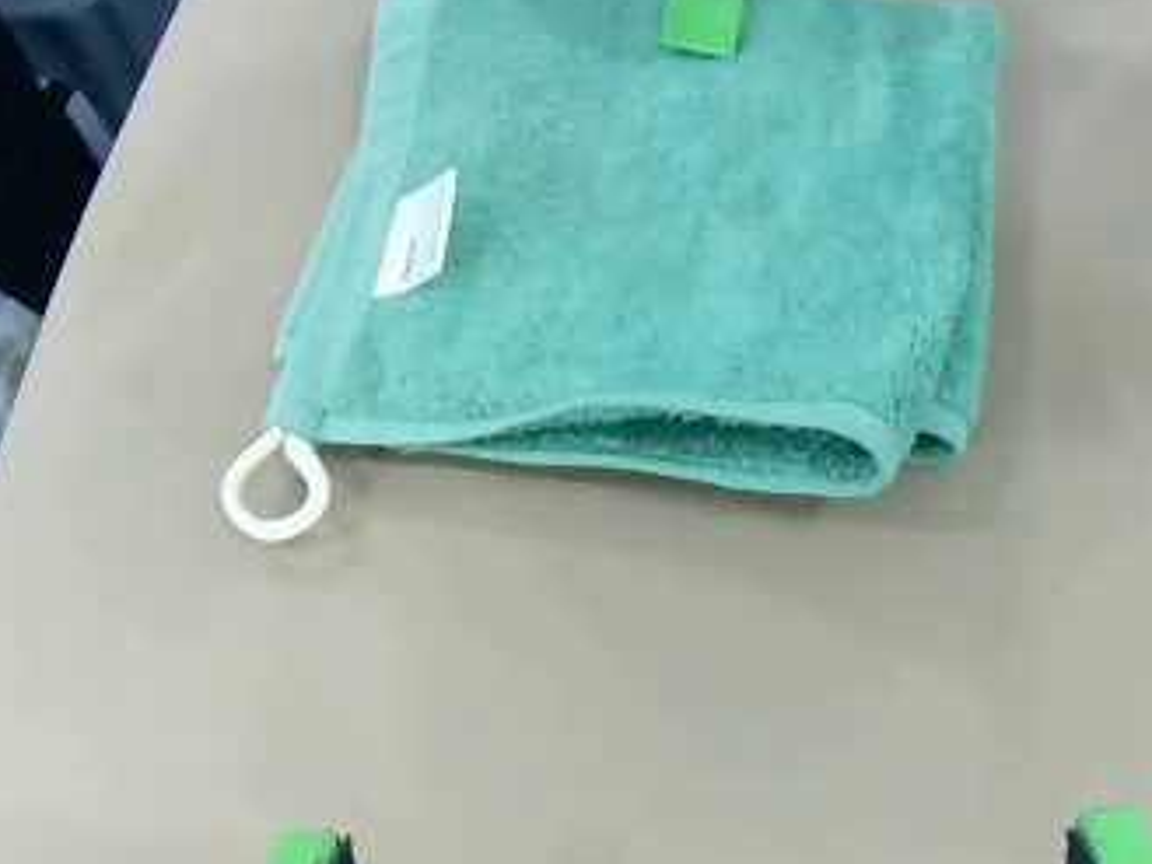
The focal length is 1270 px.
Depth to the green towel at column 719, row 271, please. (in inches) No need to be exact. Looks like 14 in.
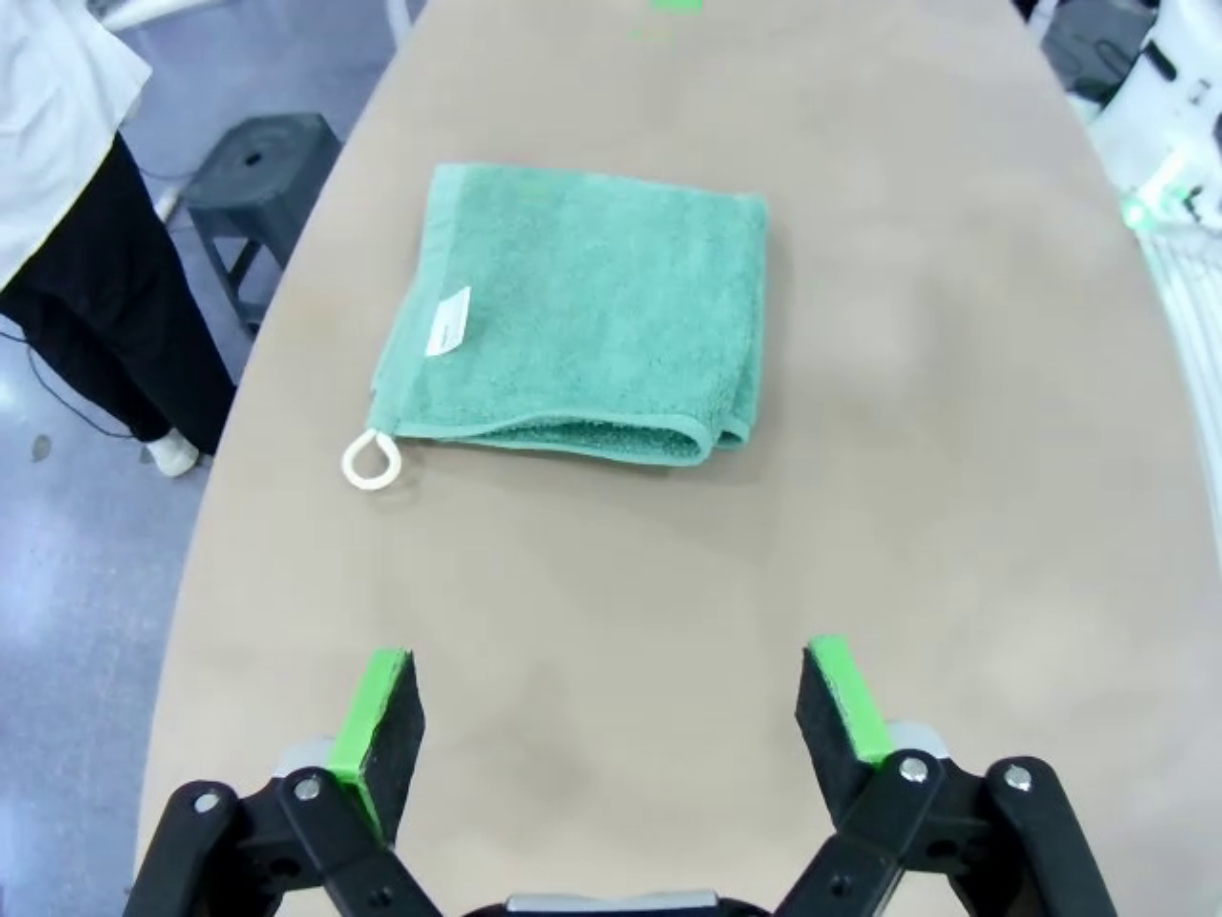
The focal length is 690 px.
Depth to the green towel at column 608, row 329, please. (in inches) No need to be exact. Looks like 14 in.
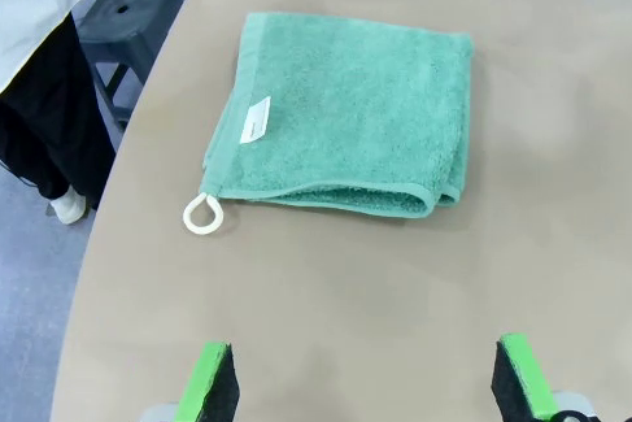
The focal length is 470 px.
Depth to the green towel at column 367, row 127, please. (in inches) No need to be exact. Looks like 14 in.
